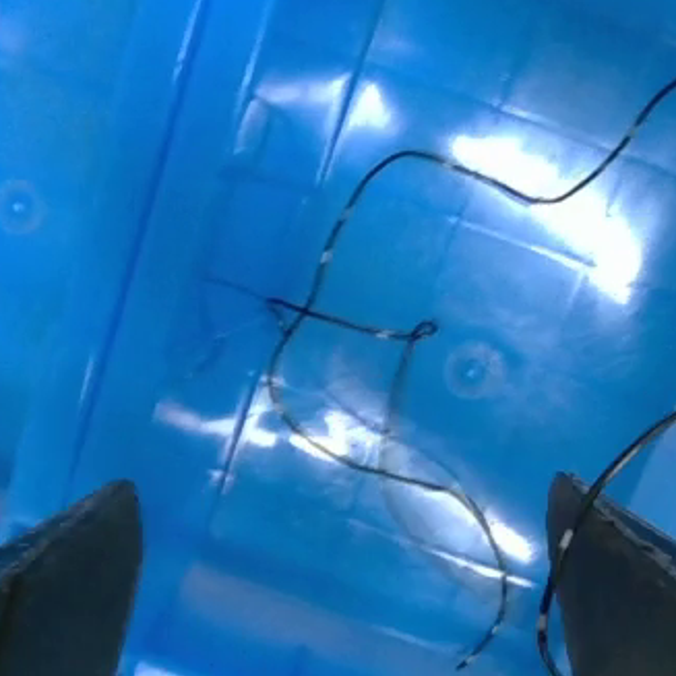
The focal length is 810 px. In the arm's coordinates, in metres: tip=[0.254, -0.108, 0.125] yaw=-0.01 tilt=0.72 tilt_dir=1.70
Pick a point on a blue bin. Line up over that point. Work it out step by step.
Blue bin: pixel (38, 131)
Going straight down, the gripper lands at: (392, 393)
Offset right in the image ≈ -0.112 m
Offset up in the image ≈ 0.082 m
Image right, in the arm's axes = (cos(yaw), sin(yaw)) = (cos(-0.01), sin(-0.01)) = (1.000, -0.010)
Image up, in the arm's axes = (-sin(yaw), cos(yaw)) = (0.010, 1.000)
Move = offset right × image right + offset up × image up = -0.112 × (1.000, -0.010) + 0.082 × (0.010, 1.000) = (-0.111, 0.083) m
New position = tip + move = (0.254, -0.108) + (-0.111, 0.083) = (0.143, -0.025) m
Length of the move = √((-0.111)² + 0.083²) = 0.139 m
Lined up already (within 0.02 m)? 0.139 ≥ 0.02, so no
